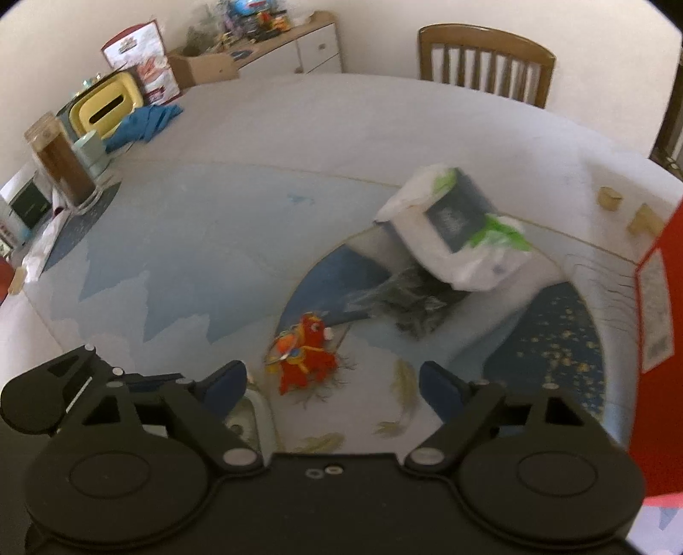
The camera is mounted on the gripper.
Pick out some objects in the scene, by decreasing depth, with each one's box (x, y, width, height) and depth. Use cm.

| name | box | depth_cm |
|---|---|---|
| white wooden cabinet | [239, 23, 103, 55] | 84.5 |
| wooden chair | [418, 23, 138, 85] | 73.6 |
| blue cloth | [104, 105, 79, 47] | 47.0 |
| yellow container | [69, 72, 74, 67] | 46.2 |
| white green plastic package | [375, 164, 156, 127] | 20.5 |
| red toy horse | [275, 313, 63, 81] | 19.9 |
| crumpled clear plastic bag | [344, 266, 124, 73] | 18.4 |

